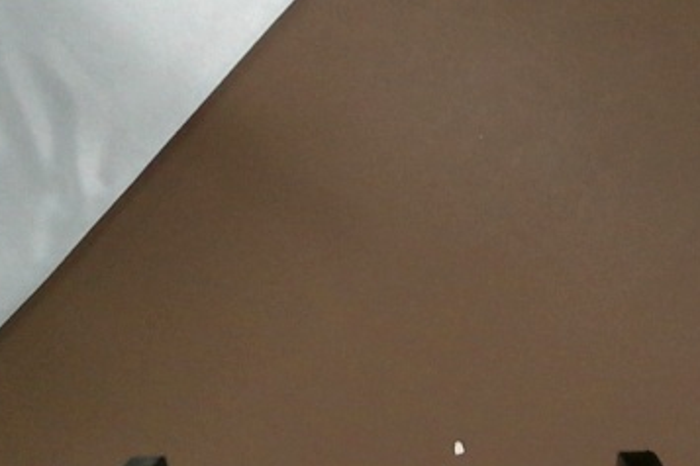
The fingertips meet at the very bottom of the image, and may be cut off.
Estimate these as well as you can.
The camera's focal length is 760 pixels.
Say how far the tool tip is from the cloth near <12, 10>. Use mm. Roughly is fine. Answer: The Euclidean distance from the gripper fingertips to the cloth near <12, 10> is 442 mm.
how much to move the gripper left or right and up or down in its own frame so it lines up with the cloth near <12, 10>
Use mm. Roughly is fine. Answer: Aligning the claw with the cloth near <12, 10> in the tool frame takes 259 mm to the left and 135 mm up.
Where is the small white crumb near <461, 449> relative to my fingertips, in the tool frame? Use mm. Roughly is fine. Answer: In the end effector's own frame, reaching the small white crumb near <461, 449> takes a move of 26 mm to the right, 180 mm down and 382 mm forward.
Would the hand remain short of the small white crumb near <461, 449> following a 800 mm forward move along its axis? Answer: nope
